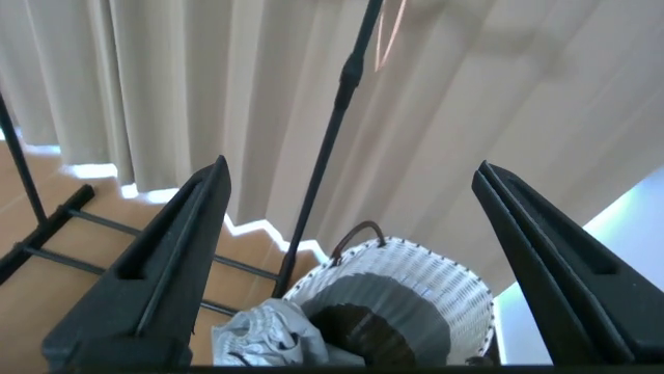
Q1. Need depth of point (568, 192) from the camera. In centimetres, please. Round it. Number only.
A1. 89

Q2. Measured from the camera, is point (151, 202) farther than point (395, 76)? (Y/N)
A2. Y.

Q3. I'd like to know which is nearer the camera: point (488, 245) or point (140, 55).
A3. point (140, 55)

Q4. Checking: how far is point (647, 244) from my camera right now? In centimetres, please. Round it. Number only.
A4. 74

